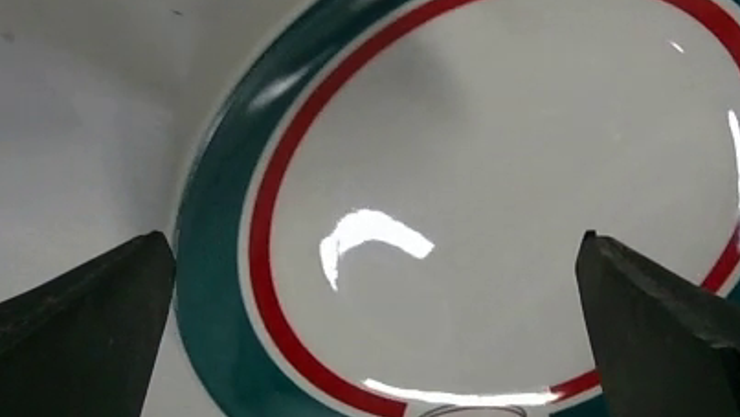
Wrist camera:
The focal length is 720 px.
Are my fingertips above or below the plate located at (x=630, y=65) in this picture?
below

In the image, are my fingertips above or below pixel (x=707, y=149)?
below

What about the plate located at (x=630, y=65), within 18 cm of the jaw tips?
yes

